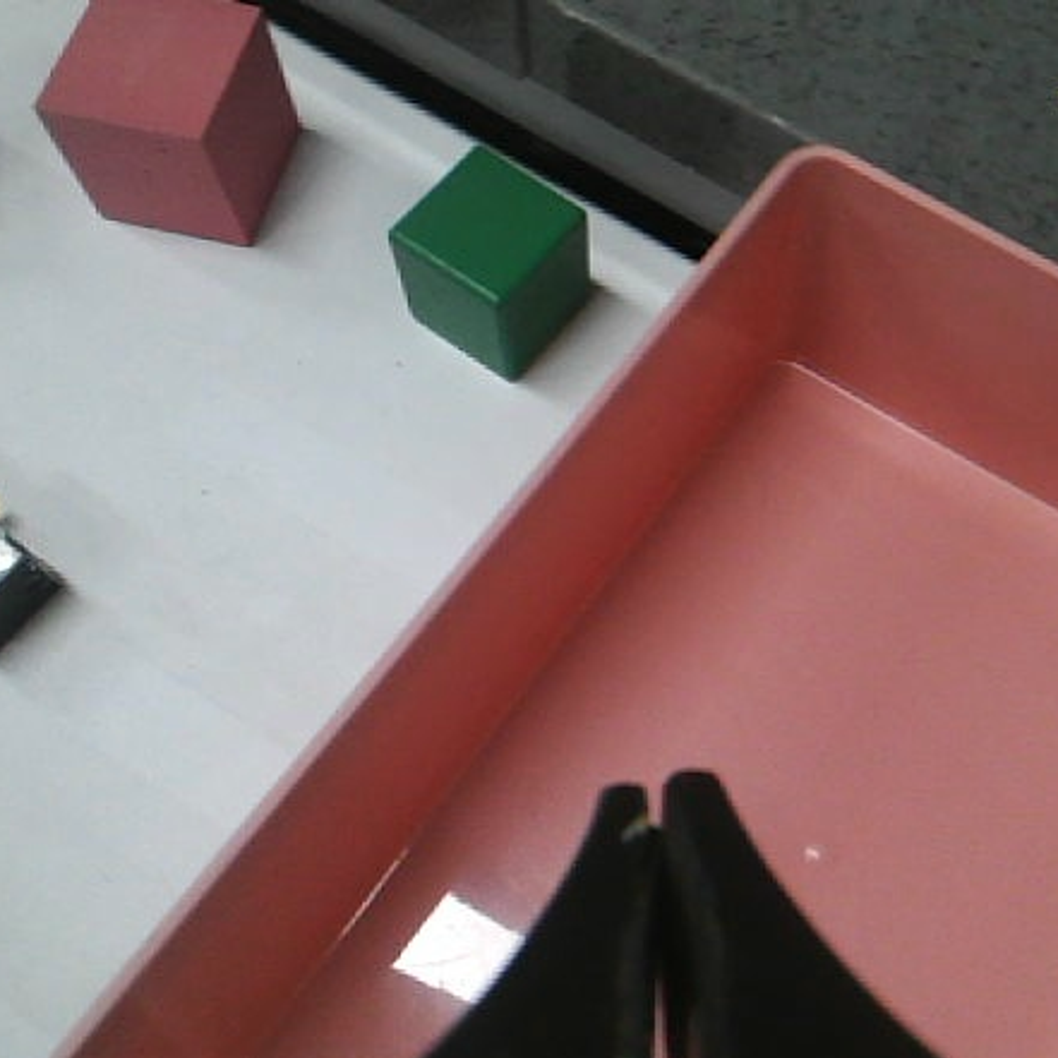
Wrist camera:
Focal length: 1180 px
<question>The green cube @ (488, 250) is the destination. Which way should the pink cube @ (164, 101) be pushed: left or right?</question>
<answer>right</answer>
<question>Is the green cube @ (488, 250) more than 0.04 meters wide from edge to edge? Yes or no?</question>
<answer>yes</answer>
